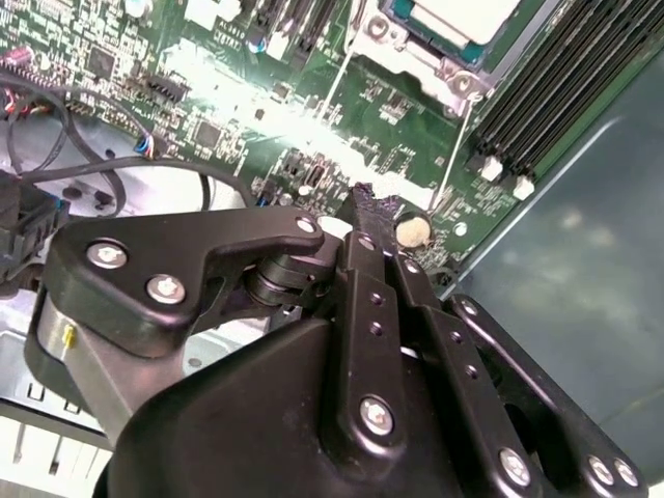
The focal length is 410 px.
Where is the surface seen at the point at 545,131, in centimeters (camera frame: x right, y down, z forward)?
(10.6, -5.7, 20.2)

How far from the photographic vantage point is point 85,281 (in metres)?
0.065

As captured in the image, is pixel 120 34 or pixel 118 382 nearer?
pixel 118 382

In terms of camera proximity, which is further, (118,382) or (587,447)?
(587,447)

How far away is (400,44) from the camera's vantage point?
0.180 metres

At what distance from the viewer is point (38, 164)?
0.229 meters

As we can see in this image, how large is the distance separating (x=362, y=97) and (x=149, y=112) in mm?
108

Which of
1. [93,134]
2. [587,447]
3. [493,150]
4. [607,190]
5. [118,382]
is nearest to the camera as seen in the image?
[118,382]

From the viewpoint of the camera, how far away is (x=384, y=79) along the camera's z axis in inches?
7.64

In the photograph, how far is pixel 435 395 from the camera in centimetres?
8.3

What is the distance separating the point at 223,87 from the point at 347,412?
0.182 meters

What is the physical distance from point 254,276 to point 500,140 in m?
0.152

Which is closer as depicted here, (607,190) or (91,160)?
(607,190)

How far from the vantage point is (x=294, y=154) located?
21.7 centimetres

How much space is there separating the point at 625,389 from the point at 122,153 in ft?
1.147

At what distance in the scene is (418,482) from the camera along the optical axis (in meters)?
0.064

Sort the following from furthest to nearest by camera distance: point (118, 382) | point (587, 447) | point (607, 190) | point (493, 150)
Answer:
point (493, 150)
point (607, 190)
point (587, 447)
point (118, 382)

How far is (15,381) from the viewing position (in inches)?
8.08

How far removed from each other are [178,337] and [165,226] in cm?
2.6

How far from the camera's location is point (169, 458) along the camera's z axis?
5.0cm

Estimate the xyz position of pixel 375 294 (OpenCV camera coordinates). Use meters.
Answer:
(0.010, 0.011, 0.095)

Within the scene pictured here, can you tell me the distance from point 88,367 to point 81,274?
0.016 metres

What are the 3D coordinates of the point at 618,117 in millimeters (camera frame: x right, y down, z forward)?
(133, -60, 188)
